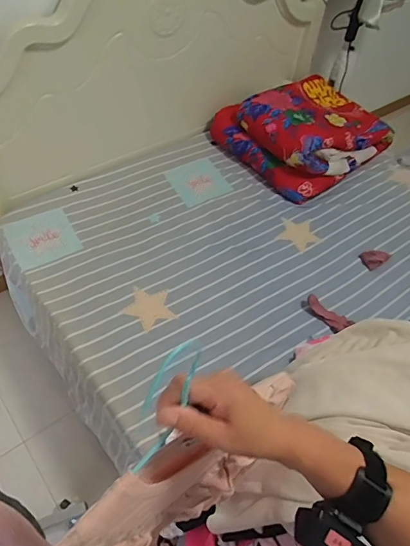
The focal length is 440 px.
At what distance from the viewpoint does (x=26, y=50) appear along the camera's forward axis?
1.215 metres

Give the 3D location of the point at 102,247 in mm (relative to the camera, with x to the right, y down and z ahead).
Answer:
(-345, -85, 1475)

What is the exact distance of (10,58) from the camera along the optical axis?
120.1 centimetres

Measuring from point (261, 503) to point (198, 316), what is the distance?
0.614 metres

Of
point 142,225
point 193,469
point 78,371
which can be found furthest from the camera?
point 142,225

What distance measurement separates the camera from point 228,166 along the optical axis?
1.732 meters

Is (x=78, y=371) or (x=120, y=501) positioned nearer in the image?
(x=120, y=501)

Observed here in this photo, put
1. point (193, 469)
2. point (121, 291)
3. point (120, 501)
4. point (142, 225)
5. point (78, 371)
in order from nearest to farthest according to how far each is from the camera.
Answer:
point (120, 501), point (193, 469), point (78, 371), point (121, 291), point (142, 225)

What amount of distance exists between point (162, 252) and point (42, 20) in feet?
2.466

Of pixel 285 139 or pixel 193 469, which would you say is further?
pixel 285 139

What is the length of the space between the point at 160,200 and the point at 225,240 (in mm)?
299

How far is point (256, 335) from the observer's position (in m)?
1.273

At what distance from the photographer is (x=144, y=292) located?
1.341m

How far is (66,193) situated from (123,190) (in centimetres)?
20.6

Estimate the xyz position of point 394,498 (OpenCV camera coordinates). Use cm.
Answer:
(16.4, 19.6, 38.1)

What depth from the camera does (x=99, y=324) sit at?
48.82 inches

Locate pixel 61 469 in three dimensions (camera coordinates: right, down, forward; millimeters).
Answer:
(-450, 617, 1374)

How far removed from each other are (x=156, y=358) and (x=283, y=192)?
0.791 meters

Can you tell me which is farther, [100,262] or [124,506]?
[100,262]

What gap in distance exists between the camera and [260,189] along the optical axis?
1664 mm

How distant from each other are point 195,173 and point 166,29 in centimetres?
49.1

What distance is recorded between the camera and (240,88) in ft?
5.778

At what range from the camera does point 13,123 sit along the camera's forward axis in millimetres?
1326
